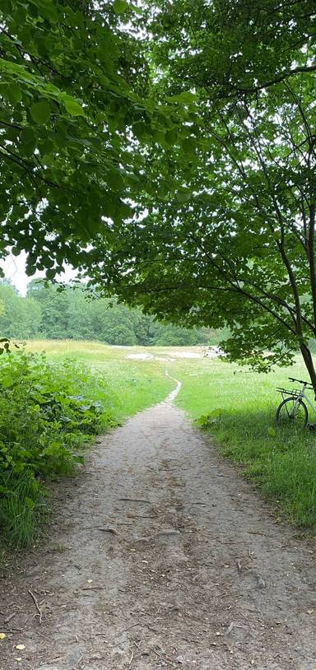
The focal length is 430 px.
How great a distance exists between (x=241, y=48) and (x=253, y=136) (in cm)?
281

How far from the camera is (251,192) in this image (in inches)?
285

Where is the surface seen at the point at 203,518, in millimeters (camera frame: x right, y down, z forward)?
(564, 2270, 5246)

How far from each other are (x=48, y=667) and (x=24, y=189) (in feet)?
13.6

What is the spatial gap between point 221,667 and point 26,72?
3827 mm

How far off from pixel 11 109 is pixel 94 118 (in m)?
0.81

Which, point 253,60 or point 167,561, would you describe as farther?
point 253,60

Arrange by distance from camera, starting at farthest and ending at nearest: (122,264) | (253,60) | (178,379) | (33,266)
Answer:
(178,379) > (122,264) > (253,60) > (33,266)

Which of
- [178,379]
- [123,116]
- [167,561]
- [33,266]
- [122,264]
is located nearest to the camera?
[123,116]

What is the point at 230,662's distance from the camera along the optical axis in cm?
283

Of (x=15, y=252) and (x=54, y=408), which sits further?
(x=54, y=408)

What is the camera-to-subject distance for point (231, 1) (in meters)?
5.74

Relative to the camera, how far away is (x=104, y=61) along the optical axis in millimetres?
3217

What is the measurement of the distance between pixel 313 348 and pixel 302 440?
45.8 metres

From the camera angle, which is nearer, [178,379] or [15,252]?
[15,252]

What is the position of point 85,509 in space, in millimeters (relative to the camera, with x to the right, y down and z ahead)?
(-920, 2199, 5371)

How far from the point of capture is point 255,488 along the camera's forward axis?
21.0 feet

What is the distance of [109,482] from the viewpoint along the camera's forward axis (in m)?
6.50

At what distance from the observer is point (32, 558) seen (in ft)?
13.5

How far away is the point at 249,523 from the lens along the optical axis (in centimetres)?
510

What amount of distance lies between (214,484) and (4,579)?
12.1 feet

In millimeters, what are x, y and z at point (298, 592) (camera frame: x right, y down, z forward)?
(1214, 2225, 3678)

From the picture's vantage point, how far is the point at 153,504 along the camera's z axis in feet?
18.7
